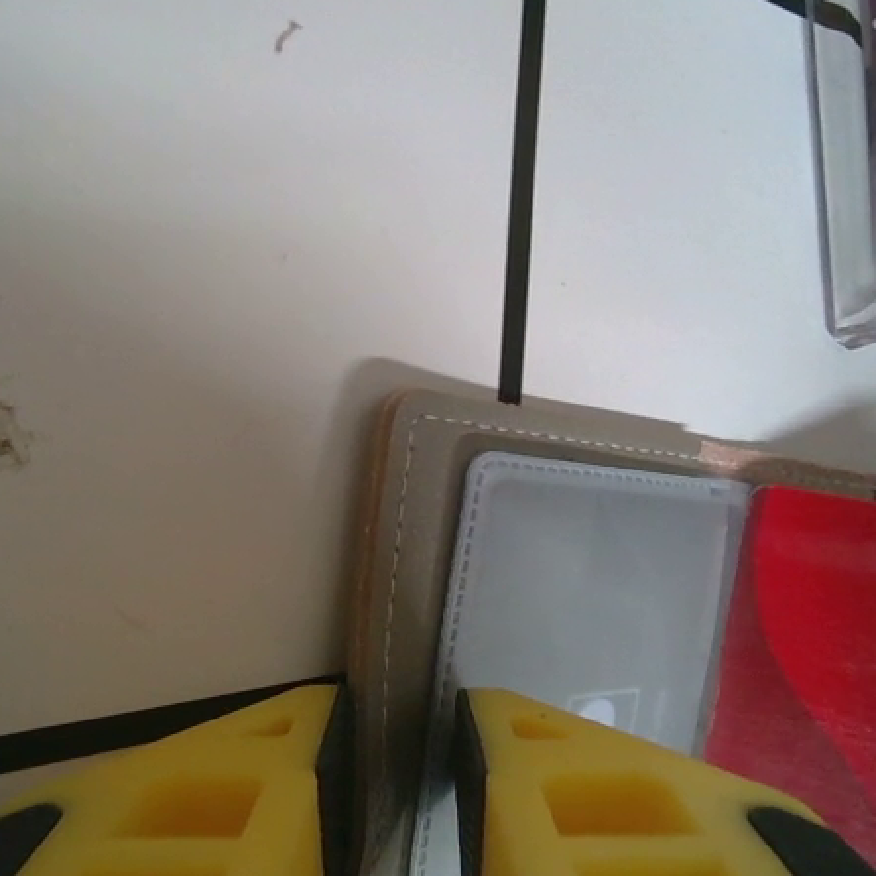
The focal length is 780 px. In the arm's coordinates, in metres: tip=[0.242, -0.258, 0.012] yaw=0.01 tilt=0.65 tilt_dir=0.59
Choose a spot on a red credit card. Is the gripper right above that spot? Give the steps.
Red credit card: at (875, 652)
Where the gripper would land: (403, 723)
Offset right in the picture ≈ 0.071 m
Offset up in the picture ≈ 0.000 m
Picture right, in the arm's axes = (cos(yaw), sin(yaw)) = (cos(0.01), sin(0.01)) = (1.000, 0.010)
Picture up, in the arm's axes = (-sin(yaw), cos(yaw)) = (-0.010, 1.000)
Move = offset right × picture right + offset up × picture up = 0.071 × (1.000, 0.010) + 0.000 × (-0.010, 1.000) = (0.071, 0.001) m
New position = tip + move = (0.242, -0.258) + (0.071, 0.001) = (0.313, -0.257) m
Length of the move = √(0.071² + 0.001²) = 0.071 m
Lined up (within 0.02 m)? 0.071 ≥ 0.02, so no
